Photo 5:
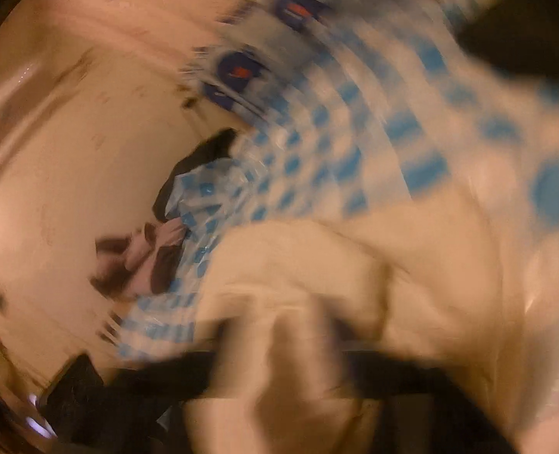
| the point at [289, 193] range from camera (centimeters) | 55 |
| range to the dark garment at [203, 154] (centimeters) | 94 |
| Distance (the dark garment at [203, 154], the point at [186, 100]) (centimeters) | 52 |
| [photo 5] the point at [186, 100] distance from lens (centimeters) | 116 |
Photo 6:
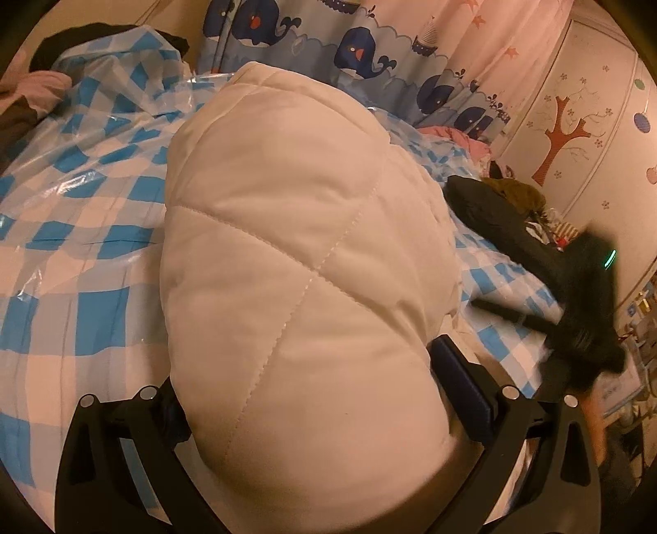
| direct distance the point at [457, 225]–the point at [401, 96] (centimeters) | 74 |
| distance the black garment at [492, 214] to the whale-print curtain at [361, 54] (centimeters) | 76 |
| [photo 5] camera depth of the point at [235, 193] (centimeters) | 81 |
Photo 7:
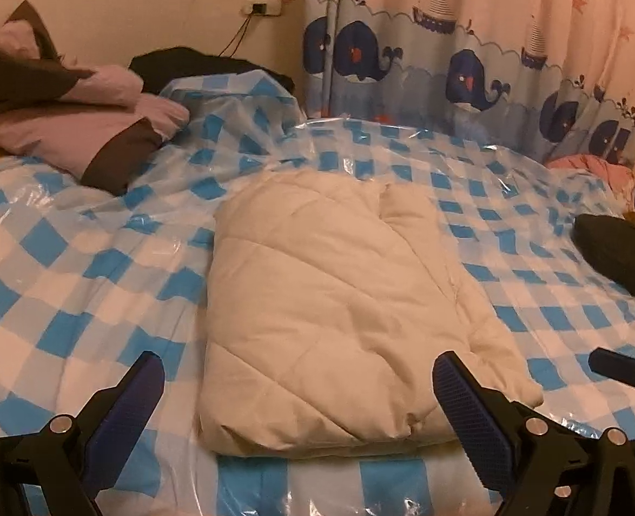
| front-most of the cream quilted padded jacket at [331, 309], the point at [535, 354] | cream quilted padded jacket at [331, 309] |
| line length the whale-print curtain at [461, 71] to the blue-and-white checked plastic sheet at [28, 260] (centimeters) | 128 |
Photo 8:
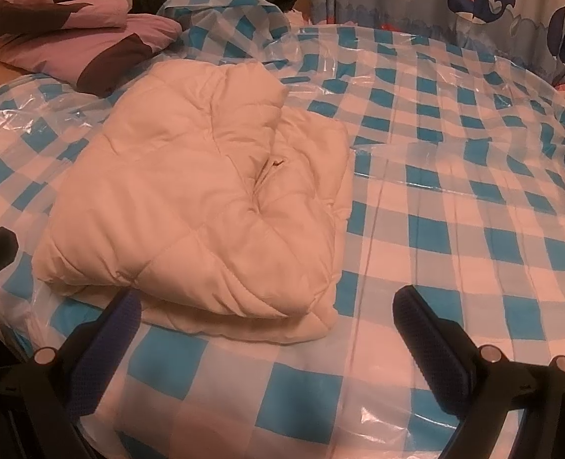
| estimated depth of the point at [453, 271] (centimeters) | 31 |
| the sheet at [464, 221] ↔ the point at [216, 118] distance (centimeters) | 34 |
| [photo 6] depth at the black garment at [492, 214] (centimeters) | 67 |
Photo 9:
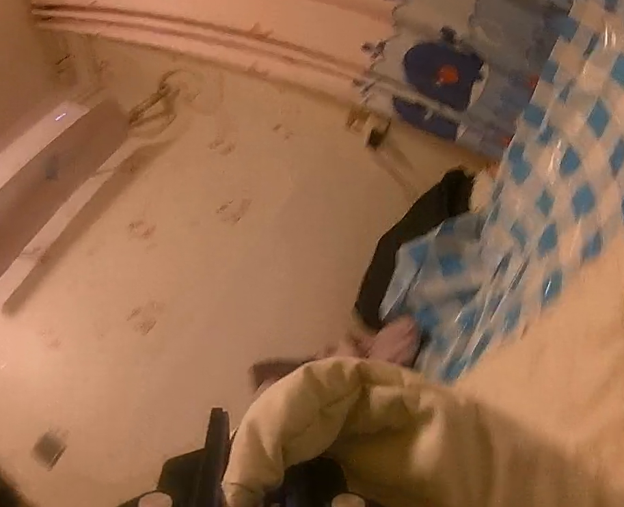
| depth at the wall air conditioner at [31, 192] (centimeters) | 122 |
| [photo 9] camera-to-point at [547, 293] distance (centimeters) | 62 |
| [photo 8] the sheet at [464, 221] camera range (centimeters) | 36 |
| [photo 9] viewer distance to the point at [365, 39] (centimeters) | 111 |
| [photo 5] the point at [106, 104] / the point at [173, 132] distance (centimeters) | 52 |
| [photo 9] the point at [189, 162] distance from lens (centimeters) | 163 |
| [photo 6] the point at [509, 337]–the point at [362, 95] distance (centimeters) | 100 |
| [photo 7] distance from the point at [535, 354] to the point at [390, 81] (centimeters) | 104 |
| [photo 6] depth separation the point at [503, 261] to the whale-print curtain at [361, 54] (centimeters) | 16 |
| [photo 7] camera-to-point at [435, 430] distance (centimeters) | 20 |
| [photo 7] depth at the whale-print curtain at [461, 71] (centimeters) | 97 |
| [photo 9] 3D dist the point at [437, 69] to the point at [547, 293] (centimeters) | 75 |
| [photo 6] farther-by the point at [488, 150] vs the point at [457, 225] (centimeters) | 56 |
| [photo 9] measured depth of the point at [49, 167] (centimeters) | 127 |
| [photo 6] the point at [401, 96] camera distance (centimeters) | 94 |
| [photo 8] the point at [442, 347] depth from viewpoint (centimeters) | 8 |
